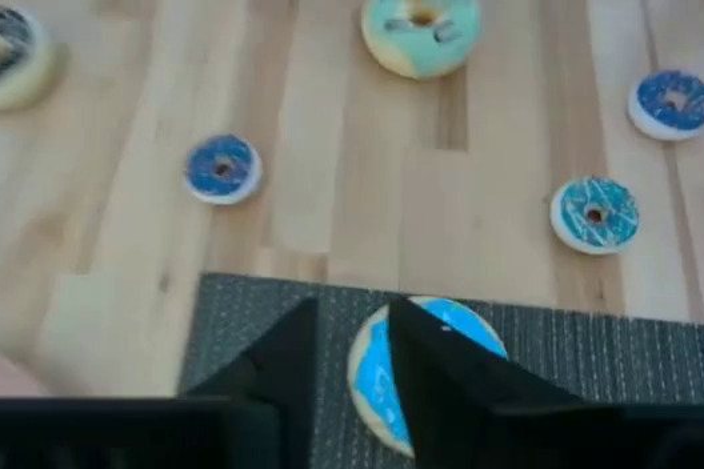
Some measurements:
How far are the tips of the gripper jaws from the teal donut at [419, 33] (millimetres)? Reply in plain English.
That's about 250 millimetres.
How far are the tips of the gripper jaws from the blue-iced donut at [595, 207] (millimetres)? Reply in plain English.
That's about 217 millimetres.
